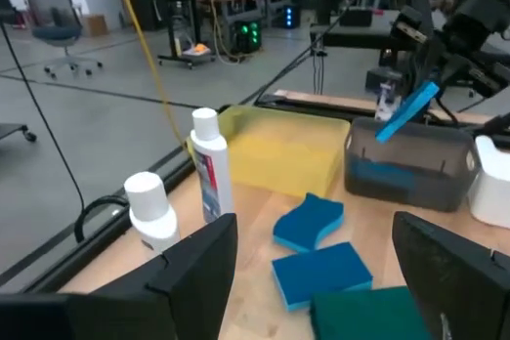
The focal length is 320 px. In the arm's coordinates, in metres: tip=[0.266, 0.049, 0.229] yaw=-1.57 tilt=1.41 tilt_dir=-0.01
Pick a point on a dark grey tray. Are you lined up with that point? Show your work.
Dark grey tray: pixel (409, 174)
Going straight down, the gripper lands: below the image
Error right in the image ≈ 0.178 m
Error up in the image ≈ 0.316 m
Image right, in the arm's axes = (cos(yaw), sin(yaw)) = (cos(-1.57), sin(-1.57)) = (0.001, -1.000)
Image up, in the arm's axes = (-sin(yaw), cos(yaw)) = (1.000, 0.001)
Move = error right × image right + error up × image up = 0.178 × (0.001, -1.000) + 0.316 × (1.000, 0.001) = (0.316, -0.178) m
New position = tip + move = (0.266, 0.049) + (0.316, -0.178) = (0.582, -0.129) m
Length of the move = √(0.316² + (-0.178)²) = 0.363 m
Lined up (within 0.02 m)? 0.363 ≥ 0.02, so no
